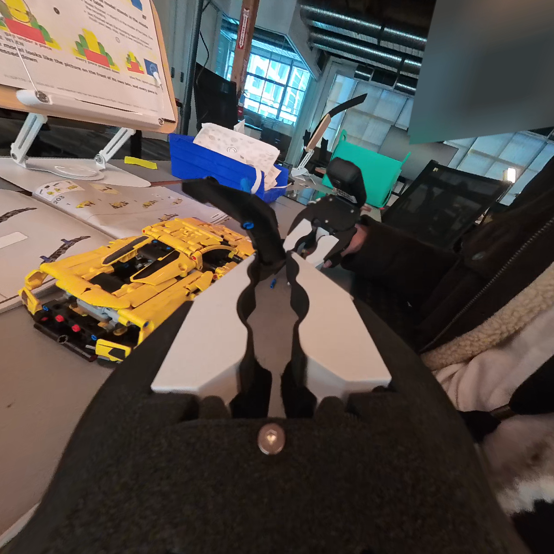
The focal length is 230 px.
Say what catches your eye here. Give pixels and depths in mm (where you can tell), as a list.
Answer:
- open instruction booklet (120,207): 379 mm
- pin (272,283)
- green container (368,177)
- printed sheet (90,60): 352 mm
- black curved Lego panel (239,209): 90 mm

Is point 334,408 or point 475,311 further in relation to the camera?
point 475,311

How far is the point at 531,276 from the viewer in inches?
8.52

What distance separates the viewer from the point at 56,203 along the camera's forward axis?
325 mm

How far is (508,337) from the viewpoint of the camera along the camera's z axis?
0.796ft

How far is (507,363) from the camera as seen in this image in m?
0.230

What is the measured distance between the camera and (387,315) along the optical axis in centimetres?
34.8

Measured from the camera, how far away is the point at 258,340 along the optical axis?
256 millimetres

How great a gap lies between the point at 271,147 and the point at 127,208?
49.3 cm

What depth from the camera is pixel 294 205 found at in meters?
0.807

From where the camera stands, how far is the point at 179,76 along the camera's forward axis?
4.173 m

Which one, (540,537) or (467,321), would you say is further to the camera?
(467,321)

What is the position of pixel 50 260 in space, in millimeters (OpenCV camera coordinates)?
(-235, -18, 242)

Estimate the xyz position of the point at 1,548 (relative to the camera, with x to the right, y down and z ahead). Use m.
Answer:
(-0.125, 0.124, 0.106)

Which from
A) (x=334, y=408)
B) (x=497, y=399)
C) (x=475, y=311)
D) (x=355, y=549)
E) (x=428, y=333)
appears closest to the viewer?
(x=355, y=549)

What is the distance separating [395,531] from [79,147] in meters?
3.282

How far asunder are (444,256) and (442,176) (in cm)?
114.1

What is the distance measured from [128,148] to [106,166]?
3.148 metres
